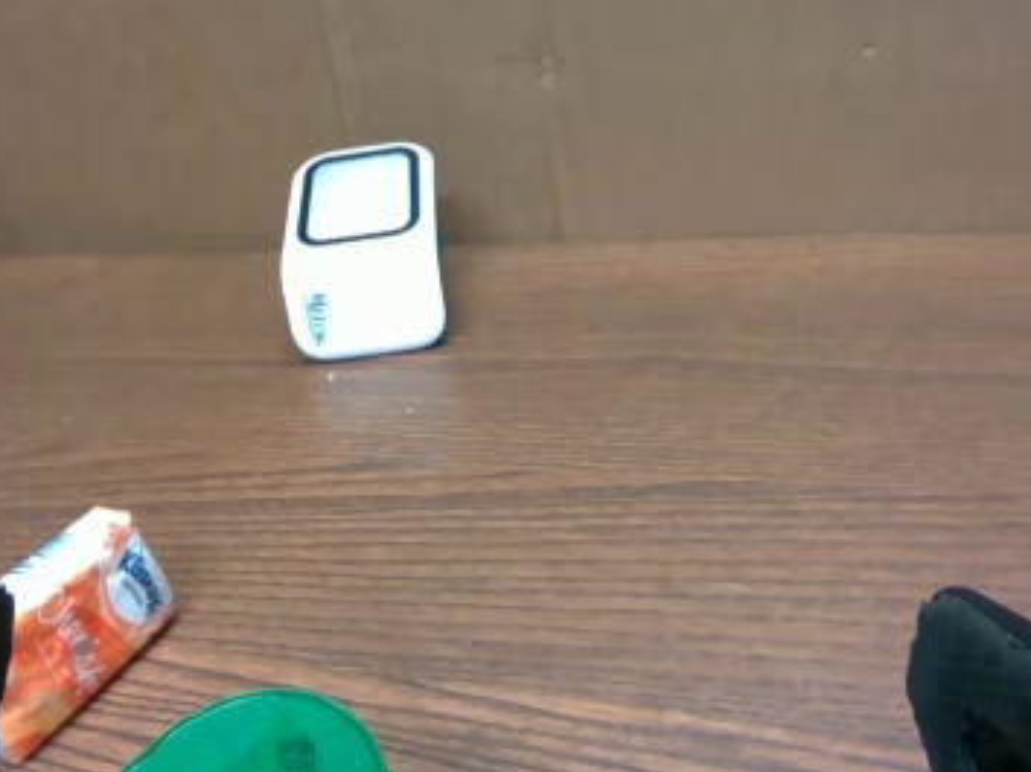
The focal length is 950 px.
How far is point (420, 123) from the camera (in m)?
0.65
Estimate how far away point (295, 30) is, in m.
0.65
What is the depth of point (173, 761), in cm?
21.0
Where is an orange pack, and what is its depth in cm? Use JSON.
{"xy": [68, 627], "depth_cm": 32.8}
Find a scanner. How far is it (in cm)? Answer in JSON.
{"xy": [362, 249], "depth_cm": 52.7}
